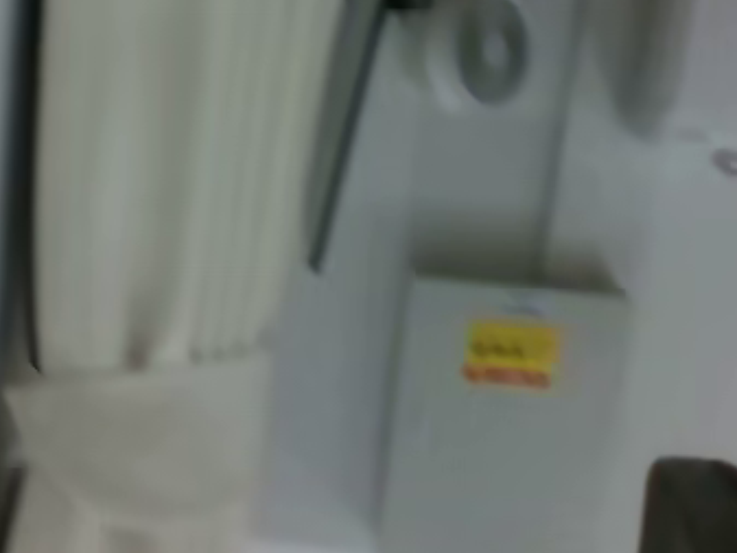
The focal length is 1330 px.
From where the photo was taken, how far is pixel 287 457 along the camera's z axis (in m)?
3.135

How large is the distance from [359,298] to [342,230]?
161mm

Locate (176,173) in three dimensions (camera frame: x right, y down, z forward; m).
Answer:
(-0.108, -0.058, 0.740)

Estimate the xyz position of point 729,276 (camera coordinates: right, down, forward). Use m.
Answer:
(0.783, -0.003, 2.994)

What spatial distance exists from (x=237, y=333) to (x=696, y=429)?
2.409 m

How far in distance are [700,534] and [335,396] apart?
2995 mm

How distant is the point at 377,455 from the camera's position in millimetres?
3110

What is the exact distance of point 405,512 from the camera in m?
3.118

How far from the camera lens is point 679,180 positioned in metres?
2.956

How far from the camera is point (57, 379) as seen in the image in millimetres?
778

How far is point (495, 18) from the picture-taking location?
2.846m

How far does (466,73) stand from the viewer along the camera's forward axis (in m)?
2.866

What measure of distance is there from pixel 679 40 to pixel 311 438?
1205mm

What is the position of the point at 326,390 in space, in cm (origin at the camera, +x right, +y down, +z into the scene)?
(-9.6, 26.3, 309.2)

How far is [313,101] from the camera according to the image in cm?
80.5

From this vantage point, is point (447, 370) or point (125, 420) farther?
point (447, 370)

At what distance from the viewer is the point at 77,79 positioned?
720 millimetres

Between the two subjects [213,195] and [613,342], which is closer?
[213,195]

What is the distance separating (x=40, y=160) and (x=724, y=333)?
248.0 cm

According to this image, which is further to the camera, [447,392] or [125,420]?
[447,392]

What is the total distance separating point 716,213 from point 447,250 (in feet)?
1.910
